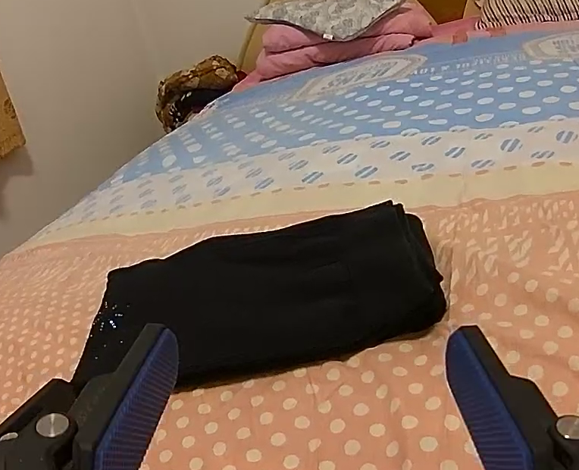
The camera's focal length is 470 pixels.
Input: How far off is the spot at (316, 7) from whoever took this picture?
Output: 1.40 m
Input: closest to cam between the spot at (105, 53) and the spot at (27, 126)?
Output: the spot at (27, 126)
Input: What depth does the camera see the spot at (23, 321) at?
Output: 0.49 m
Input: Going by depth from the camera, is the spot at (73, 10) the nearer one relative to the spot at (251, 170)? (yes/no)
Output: no
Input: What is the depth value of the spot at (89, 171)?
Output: 1.80 m
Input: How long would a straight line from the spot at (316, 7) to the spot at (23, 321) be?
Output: 1.31 m
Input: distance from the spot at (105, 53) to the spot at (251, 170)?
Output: 1.58 m
